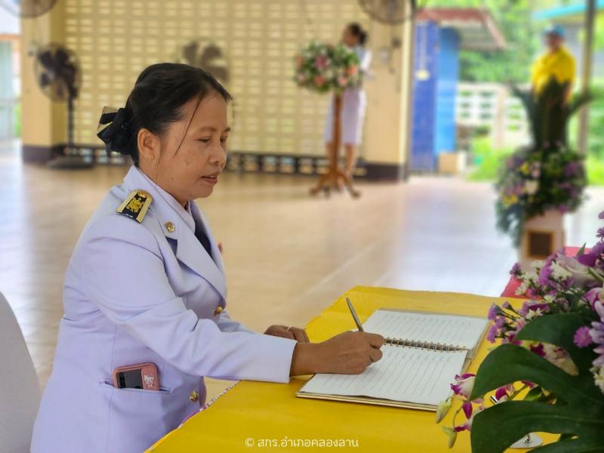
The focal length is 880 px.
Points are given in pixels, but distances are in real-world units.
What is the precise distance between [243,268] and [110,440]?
13.7ft

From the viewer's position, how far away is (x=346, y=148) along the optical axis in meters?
9.76

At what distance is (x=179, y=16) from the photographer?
1163cm

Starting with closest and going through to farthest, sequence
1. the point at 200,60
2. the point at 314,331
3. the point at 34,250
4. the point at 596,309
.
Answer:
the point at 596,309
the point at 314,331
the point at 34,250
the point at 200,60

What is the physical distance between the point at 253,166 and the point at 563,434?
10914mm

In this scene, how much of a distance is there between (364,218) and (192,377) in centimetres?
640

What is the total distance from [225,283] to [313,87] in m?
7.35

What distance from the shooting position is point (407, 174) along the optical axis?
11047 millimetres

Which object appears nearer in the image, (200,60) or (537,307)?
(537,307)

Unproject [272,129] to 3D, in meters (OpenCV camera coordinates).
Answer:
(-0.39, -1.27, 11.55)

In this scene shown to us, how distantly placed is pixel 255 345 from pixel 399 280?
4.05 m

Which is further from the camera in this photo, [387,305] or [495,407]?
[387,305]

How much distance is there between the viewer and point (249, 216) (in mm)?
7840

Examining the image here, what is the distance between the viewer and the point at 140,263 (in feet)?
4.65

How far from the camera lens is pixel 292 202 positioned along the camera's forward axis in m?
8.87

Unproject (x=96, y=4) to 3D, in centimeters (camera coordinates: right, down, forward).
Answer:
(-275, -296, 1180)

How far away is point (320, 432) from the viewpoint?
1.16 meters

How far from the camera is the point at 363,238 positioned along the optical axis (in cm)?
684

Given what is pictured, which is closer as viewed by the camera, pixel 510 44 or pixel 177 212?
pixel 177 212

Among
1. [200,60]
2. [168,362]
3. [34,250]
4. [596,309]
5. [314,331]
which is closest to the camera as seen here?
[596,309]

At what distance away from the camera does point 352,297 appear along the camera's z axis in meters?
1.94

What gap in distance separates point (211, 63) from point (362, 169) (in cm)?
231

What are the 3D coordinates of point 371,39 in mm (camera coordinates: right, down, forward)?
(840, -2247, 10625)
